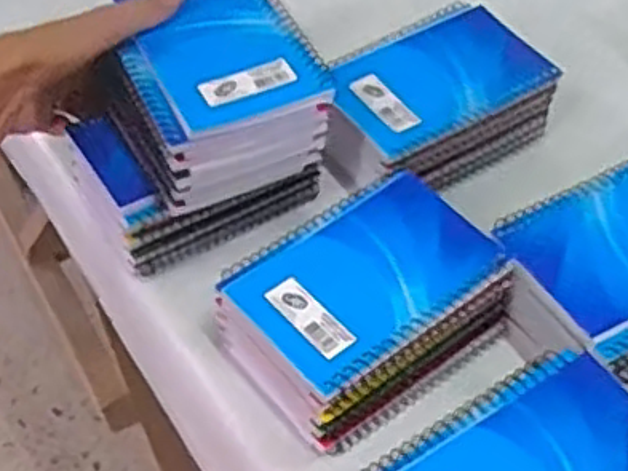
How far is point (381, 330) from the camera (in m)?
0.466
